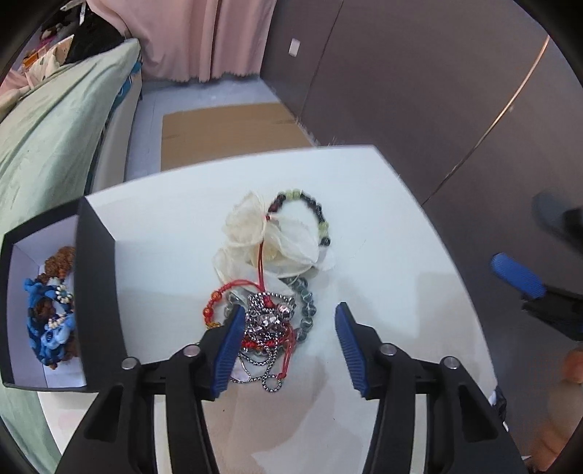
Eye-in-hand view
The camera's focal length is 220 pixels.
1. I want to know how far point [388, 351] is from the camera. Tell me briefly.
The camera is 7.3 centimeters from point [388, 351].
2. How far back from the lens is point [371, 384]? Tell me briefly.
I'd say 6.2 centimeters.
3. Find the distance between point [386, 183] and the camera. Tell me briefly.
It's about 24.6 centimeters away.
4. Does point [177, 150] lie farther from the camera than point [452, 105]? (yes/no)
yes
5. What is the true 3D distance from point [177, 150] to point [116, 315]? Tell me briefly.
They're about 89.8 centimeters apart.
6. For the log: distance between point [371, 384] and point [328, 431]? Tell me briefly.
My estimate is 10.0 centimeters.
7. Distance, point [386, 183] to point [452, 105]? Tell me briefly.
Straight line: 43.2 centimeters.
